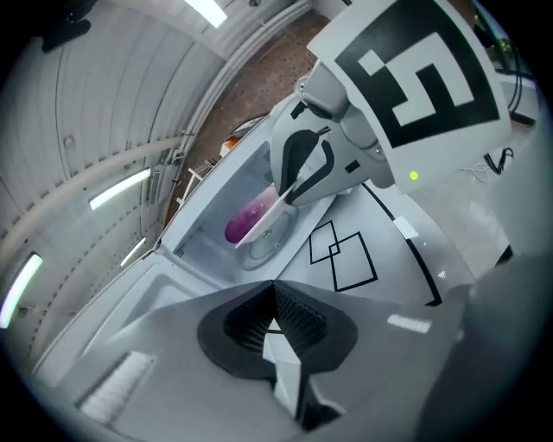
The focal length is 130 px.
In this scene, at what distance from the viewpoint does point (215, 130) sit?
226.4cm

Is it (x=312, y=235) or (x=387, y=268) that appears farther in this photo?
(x=312, y=235)

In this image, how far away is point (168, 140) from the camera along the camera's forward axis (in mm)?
1950

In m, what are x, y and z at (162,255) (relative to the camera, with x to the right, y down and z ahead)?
(-0.194, 0.064, 0.180)

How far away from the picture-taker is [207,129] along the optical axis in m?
2.242

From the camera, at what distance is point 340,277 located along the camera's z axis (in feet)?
0.561

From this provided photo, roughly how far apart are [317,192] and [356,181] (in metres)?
0.044

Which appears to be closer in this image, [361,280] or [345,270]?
[361,280]

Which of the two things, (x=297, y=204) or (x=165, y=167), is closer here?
(x=297, y=204)

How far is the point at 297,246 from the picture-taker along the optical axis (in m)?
0.292

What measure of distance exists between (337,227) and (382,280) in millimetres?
131

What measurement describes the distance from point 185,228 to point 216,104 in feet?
9.867

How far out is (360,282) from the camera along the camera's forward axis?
0.142 meters

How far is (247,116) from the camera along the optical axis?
2082 millimetres

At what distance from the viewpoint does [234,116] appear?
209.4 cm

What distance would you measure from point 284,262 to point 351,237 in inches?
6.15

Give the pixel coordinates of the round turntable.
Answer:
(270, 251)

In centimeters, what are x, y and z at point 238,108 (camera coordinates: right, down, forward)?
(-67.1, -209.2, 198.8)
